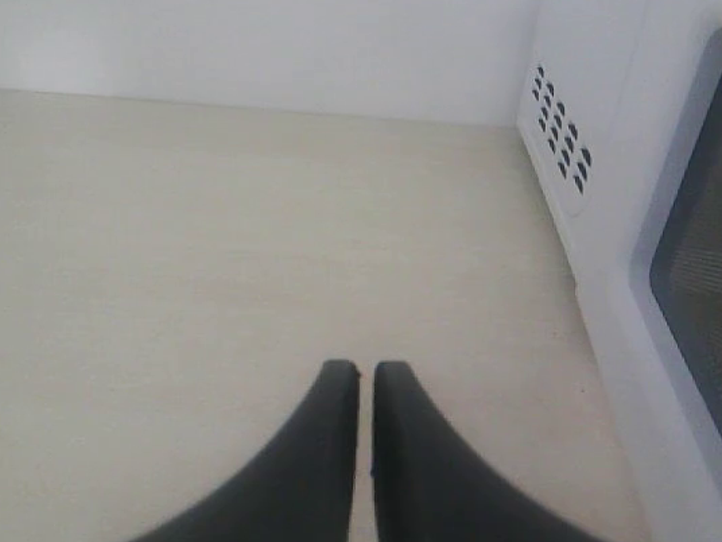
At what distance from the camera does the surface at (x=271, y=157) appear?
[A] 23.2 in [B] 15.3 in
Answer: A
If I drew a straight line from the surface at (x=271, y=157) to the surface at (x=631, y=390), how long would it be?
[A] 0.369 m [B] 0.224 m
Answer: A
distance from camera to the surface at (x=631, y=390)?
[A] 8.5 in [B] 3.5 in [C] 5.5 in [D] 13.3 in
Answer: D
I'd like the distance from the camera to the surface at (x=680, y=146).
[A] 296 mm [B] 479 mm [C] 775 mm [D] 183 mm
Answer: A
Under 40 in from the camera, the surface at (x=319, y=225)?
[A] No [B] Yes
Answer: B
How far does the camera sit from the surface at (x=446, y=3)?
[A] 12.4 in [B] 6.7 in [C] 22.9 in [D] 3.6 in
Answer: C
